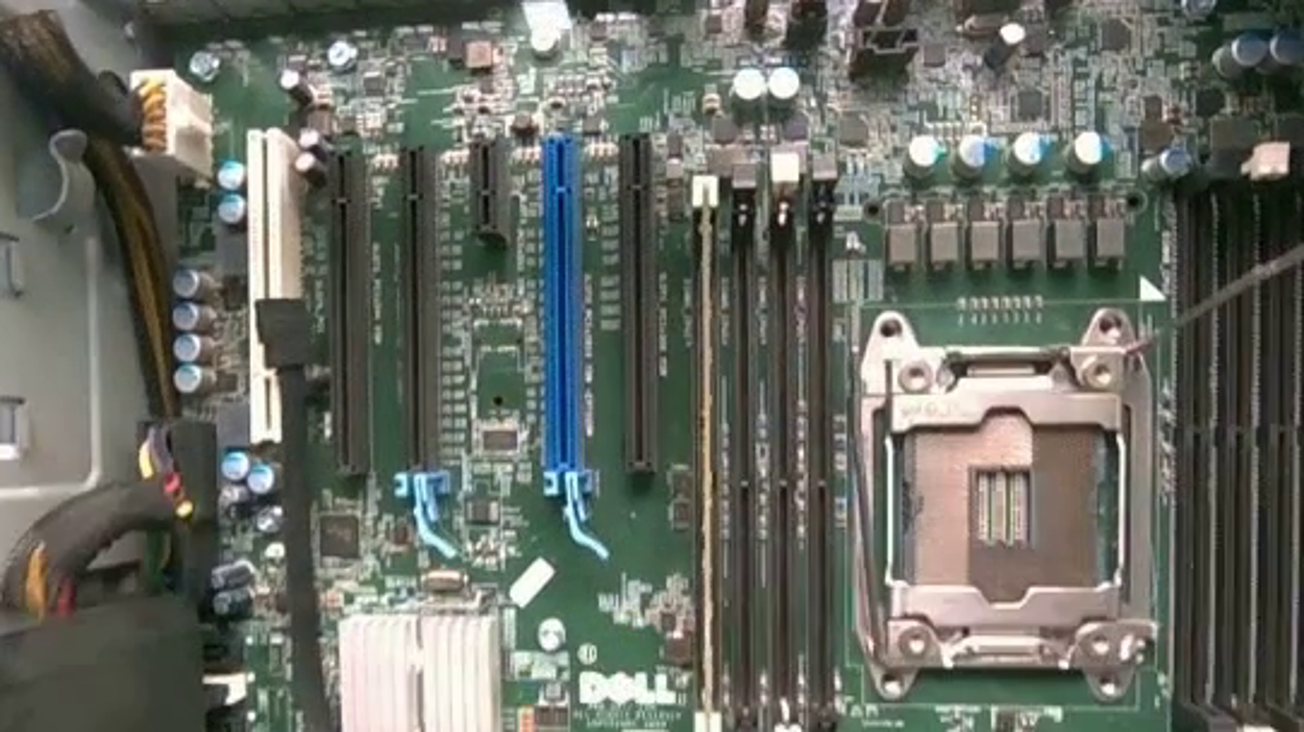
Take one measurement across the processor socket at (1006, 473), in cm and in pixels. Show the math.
Actual span ≈ 8.4 cm
Opposite edges: (1006, 347), (1006, 668)
Span in the image = 668 - 347 = 321 px
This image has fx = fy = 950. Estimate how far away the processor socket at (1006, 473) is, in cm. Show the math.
Distance from the camera = focal length · actual span / span in the image = 950 · 8.4 / 321 = 24.9 cm
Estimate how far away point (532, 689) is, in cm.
26.7
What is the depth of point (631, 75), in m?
0.260
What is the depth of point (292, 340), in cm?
25.3
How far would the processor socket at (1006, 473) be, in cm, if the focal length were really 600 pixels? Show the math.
Distance from the camera = focal length · actual span / span in the image = 600 · 8.4 / 321 = 15.7 cm
